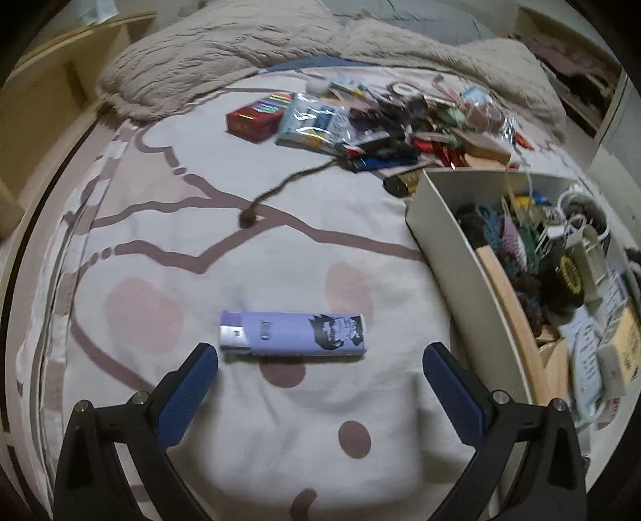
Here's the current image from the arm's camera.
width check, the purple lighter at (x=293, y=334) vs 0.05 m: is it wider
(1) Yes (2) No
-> 2
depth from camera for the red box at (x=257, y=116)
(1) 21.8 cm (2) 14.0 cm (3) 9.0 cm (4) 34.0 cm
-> 1
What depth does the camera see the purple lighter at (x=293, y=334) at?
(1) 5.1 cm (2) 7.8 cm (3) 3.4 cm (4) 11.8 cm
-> 4
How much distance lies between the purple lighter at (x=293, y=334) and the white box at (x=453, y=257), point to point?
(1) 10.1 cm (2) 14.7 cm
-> 1
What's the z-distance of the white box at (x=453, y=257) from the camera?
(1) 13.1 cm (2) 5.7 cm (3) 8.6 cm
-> 1
